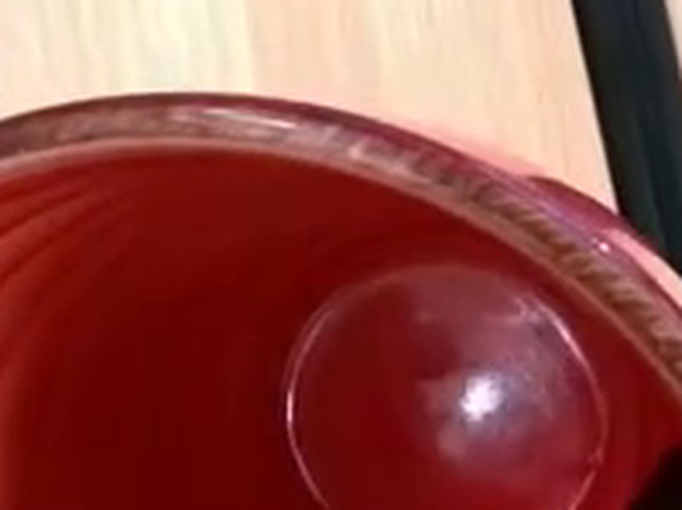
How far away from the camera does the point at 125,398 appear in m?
0.138

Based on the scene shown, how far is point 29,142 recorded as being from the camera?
93 mm

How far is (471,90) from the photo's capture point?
0.767 ft

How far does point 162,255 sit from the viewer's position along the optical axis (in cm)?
13.0

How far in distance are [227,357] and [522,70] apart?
11.3cm

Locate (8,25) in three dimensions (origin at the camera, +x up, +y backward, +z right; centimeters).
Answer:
(4.6, -25.3, -6.4)

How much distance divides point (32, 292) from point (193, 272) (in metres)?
0.018

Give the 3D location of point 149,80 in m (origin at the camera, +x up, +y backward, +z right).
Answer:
(0.035, -0.247, -0.037)

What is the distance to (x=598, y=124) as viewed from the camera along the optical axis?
22.7 cm

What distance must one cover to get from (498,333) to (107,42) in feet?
0.445

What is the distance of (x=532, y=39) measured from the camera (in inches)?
9.07

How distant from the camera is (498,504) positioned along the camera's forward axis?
0.143m

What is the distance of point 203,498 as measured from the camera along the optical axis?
0.144 metres

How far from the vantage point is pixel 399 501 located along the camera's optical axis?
148 millimetres

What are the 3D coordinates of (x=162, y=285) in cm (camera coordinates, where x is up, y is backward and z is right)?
(-0.4, -13.4, -1.9)

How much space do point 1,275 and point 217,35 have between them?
0.133 meters
